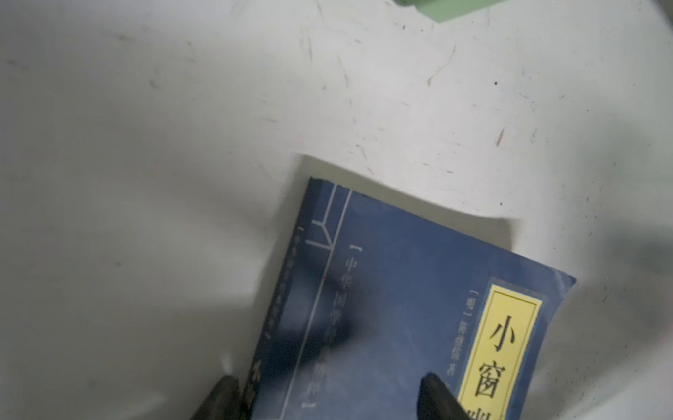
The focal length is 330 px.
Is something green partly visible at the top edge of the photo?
Yes, part of a light green object shows at the top edge.

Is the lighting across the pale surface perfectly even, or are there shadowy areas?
There are shadowy areas on the pale surface.

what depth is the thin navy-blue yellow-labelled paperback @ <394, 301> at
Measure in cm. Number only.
11.1

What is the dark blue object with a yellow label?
It is a book with Chinese writing on its cover.

